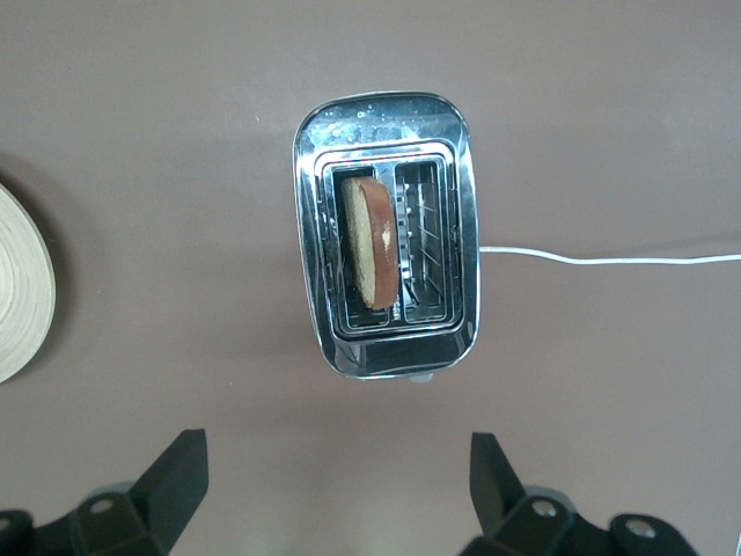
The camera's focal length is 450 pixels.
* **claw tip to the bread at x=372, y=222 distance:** 190 mm.
